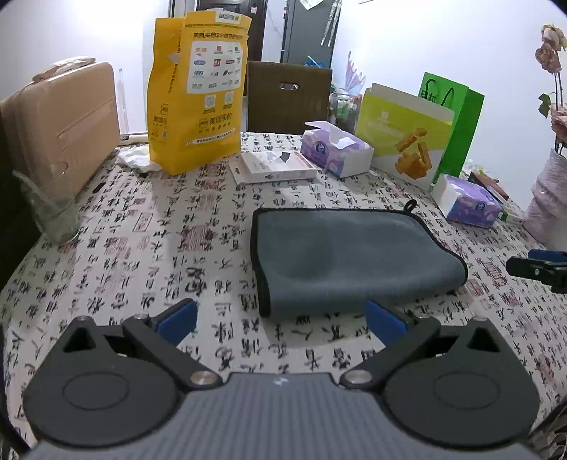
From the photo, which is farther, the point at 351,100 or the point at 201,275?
the point at 351,100

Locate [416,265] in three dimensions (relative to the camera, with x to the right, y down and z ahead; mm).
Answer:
(181, 40, 322)

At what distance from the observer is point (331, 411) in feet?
0.154

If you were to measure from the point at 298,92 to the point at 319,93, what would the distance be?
10.1 centimetres

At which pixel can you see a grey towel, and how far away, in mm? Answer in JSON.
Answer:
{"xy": [347, 255], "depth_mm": 330}

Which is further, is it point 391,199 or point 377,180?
point 377,180

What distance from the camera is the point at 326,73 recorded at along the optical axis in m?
1.063

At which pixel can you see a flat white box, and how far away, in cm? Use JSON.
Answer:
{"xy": [273, 166], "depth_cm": 47.9}

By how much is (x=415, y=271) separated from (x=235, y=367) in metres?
0.244

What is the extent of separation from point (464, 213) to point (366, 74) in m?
1.819

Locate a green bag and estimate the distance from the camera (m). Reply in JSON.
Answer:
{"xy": [457, 124], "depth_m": 0.481}

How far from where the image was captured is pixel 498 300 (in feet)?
1.004

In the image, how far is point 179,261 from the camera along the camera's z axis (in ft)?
1.026

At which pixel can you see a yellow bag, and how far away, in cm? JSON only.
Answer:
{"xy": [198, 96], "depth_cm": 38.3}

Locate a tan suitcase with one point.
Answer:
(60, 131)

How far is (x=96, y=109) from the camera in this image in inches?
15.72

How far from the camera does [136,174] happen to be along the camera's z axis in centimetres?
46.4

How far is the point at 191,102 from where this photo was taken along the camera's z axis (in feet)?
1.266

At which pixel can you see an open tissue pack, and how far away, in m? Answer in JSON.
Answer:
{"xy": [337, 149], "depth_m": 0.492}

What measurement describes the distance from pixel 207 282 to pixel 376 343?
20.0 centimetres

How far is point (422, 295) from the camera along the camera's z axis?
29.5cm

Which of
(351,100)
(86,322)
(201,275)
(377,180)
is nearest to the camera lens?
(86,322)

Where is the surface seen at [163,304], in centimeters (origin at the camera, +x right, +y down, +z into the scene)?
(-12.9, 7.5, 26.2)
